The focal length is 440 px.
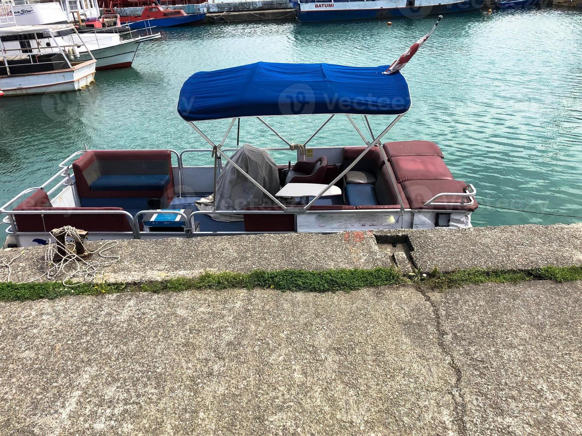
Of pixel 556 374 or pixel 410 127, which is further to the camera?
pixel 410 127

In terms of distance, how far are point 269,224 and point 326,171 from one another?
156 centimetres

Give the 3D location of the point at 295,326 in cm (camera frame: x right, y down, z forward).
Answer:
(4, 103, 414)

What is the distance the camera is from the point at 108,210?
6605mm

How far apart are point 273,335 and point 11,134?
19374 mm

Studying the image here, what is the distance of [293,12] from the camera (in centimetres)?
4594

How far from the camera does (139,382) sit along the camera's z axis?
366 centimetres

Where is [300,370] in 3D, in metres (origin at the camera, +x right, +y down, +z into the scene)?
(0.08, 1.29, 3.70)

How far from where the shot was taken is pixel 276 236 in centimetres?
564

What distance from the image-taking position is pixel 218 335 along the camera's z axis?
4086 mm

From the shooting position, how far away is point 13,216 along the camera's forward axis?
22.3 ft

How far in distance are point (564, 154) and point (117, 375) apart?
45.8 feet

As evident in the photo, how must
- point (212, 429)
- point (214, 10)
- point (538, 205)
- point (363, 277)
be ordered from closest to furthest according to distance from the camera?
1. point (212, 429)
2. point (363, 277)
3. point (538, 205)
4. point (214, 10)

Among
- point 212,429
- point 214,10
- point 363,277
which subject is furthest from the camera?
point 214,10

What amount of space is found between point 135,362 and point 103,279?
4.43 ft

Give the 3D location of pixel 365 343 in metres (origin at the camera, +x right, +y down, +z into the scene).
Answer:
(0.67, 1.13, 3.95)

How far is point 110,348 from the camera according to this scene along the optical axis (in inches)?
157

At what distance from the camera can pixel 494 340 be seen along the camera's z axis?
396cm

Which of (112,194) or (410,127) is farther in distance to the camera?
(410,127)

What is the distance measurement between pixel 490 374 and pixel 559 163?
11.3 m

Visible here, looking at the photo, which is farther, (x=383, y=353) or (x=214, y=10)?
(x=214, y=10)

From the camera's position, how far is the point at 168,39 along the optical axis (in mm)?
39969

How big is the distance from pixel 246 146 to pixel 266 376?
4333mm
